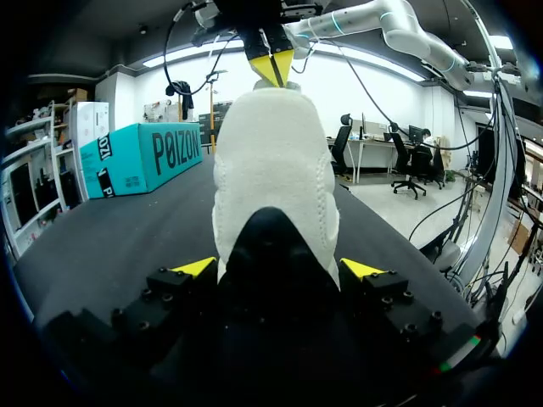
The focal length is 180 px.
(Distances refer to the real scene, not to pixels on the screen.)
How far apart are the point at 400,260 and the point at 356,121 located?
3520 millimetres

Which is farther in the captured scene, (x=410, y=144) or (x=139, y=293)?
(x=410, y=144)

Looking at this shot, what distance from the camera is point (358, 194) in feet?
7.718

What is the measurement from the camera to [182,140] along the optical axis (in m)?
0.495

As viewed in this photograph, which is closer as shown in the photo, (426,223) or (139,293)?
(139,293)

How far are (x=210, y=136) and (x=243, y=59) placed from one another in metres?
1.676

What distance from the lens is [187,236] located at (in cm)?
17.7

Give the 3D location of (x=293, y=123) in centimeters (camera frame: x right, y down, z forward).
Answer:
(0.7, -2.9, 6.4)

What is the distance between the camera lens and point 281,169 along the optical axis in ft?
0.211

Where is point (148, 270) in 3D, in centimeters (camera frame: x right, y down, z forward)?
(-11.4, 6.4, 12.2)

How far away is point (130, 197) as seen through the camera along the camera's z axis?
0.989 feet

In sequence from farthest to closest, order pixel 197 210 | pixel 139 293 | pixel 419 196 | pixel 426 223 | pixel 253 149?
pixel 419 196, pixel 426 223, pixel 197 210, pixel 139 293, pixel 253 149

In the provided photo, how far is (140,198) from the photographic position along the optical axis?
0.296 m

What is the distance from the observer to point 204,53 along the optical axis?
7.778ft

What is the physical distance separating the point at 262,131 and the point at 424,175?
3.087 m

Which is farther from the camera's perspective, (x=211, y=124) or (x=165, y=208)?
(x=211, y=124)

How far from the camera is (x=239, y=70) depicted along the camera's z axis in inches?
101.40

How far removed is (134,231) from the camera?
0.180 metres

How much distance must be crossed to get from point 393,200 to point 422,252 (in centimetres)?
176.4

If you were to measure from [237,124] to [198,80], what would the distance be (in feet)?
11.955

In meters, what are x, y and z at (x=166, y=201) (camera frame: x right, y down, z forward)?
(-0.194, 0.003, 0.278)

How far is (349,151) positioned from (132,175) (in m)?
3.199

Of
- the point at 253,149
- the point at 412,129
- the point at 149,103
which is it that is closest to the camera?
the point at 253,149
